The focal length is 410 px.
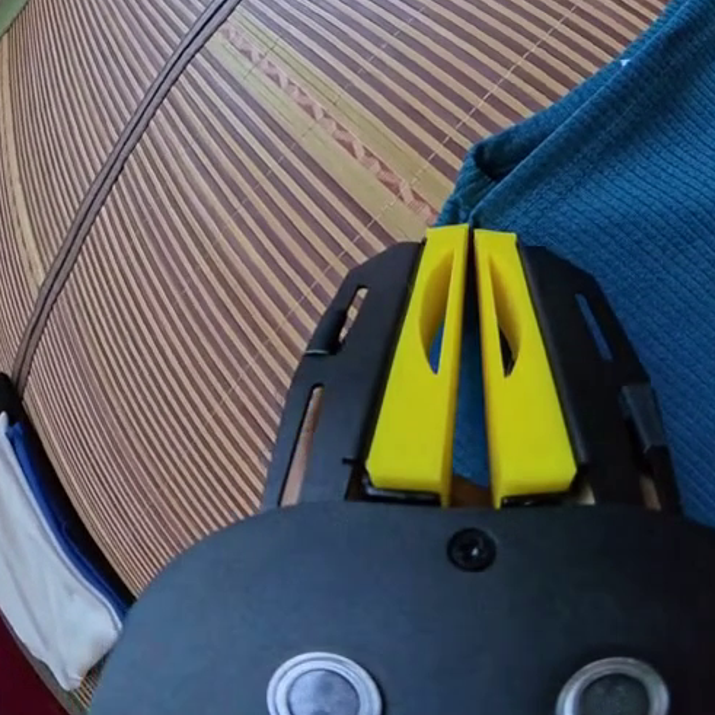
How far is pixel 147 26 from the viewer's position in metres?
0.303

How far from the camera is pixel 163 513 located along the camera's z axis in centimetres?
32.6

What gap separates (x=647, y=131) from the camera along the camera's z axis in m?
0.145

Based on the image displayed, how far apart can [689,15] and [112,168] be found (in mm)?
457

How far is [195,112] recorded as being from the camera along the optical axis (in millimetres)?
269

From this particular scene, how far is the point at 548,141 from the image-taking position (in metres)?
0.161

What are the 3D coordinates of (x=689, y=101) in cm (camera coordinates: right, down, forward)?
(16.8, -12.3, 13.1)

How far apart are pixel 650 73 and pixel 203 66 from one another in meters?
0.323

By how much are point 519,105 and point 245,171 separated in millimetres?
180

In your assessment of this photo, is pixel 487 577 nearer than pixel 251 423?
Yes

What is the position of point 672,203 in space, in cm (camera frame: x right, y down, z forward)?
(14.7, -6.6, 14.3)

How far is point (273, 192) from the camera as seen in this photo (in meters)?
0.243

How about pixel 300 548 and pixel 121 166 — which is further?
pixel 121 166

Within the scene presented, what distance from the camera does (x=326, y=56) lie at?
21.8 cm

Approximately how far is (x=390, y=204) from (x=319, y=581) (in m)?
0.192

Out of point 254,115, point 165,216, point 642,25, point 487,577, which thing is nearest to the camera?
point 487,577

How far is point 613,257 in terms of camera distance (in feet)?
0.531

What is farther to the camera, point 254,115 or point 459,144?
point 254,115

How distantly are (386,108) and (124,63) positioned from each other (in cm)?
32.2

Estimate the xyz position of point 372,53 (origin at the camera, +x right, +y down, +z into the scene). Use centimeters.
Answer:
(0.0, -18.3, 20.5)

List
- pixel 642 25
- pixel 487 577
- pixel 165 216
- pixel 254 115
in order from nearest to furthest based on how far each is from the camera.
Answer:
pixel 487 577, pixel 642 25, pixel 254 115, pixel 165 216

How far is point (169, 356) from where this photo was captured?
0.297 m

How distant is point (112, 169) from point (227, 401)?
239 millimetres
